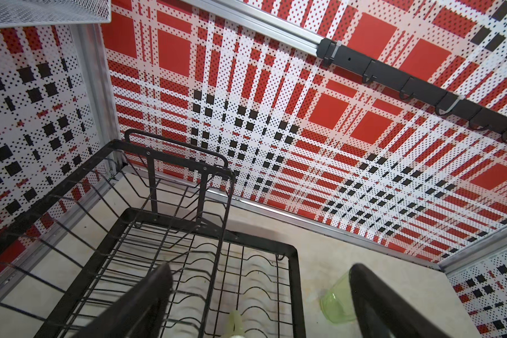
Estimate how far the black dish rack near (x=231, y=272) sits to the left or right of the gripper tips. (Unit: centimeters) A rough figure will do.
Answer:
6 to the left
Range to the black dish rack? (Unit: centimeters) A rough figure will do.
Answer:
44
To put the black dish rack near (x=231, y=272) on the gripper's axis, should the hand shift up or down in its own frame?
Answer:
down
